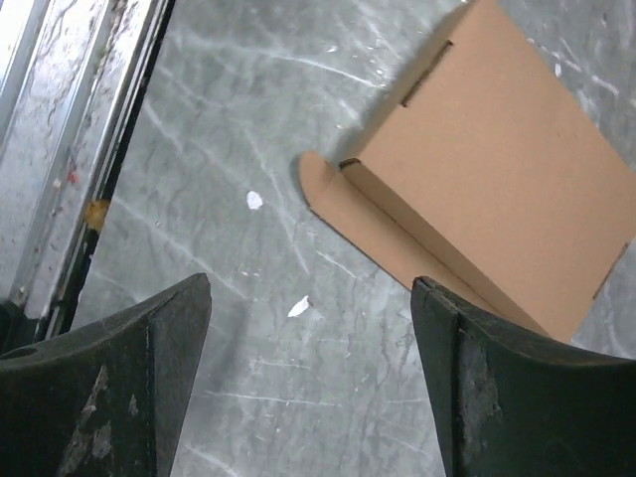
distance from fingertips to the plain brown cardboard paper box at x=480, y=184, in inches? 5.5 inches
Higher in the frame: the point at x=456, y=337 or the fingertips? the fingertips
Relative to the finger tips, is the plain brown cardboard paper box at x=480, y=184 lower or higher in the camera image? higher
